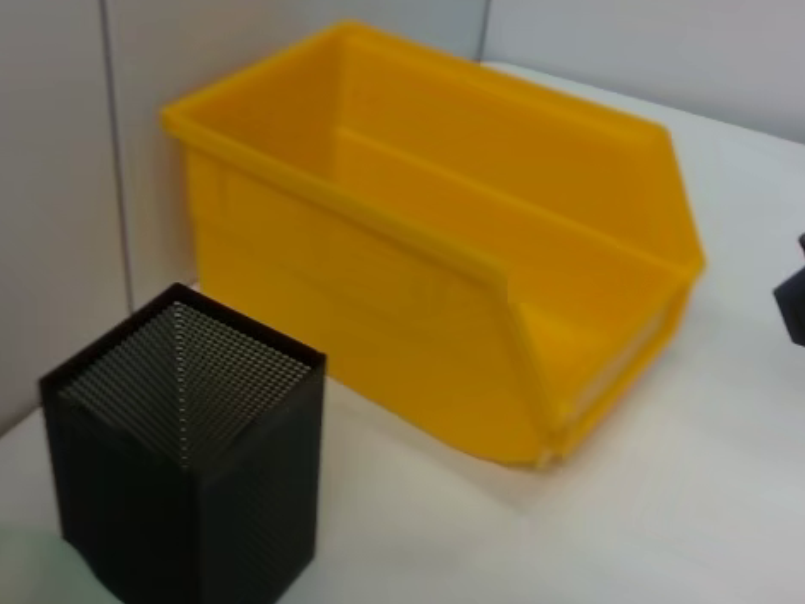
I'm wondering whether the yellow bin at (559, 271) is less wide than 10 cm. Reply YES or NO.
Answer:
NO
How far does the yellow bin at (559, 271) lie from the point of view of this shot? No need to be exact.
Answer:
Roughly 54 cm from the viewpoint.
